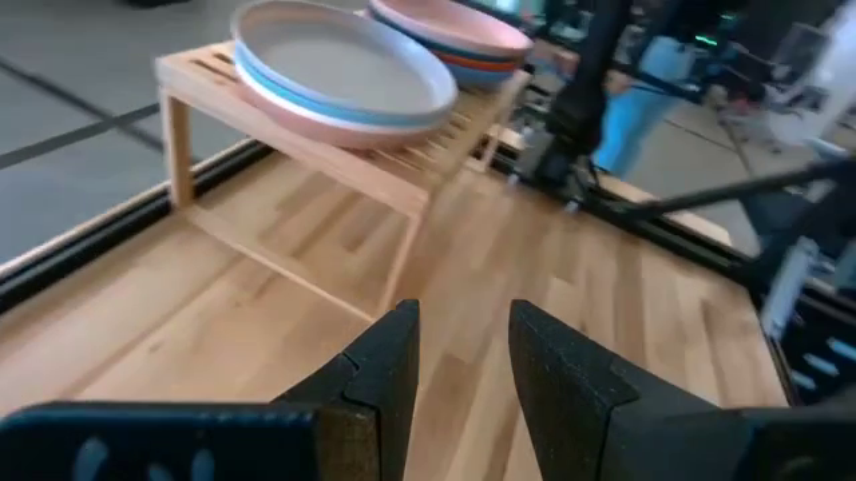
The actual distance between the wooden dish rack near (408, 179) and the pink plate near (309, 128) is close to 82 mm.
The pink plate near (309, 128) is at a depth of 321 mm.
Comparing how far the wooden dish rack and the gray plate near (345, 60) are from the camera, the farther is the gray plate.
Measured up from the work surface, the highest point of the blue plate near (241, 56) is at 206 mm.
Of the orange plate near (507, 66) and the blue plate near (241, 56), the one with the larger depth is the orange plate.
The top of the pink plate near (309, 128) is 188 mm above the work surface.
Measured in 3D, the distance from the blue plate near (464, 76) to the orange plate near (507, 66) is 55 mm.
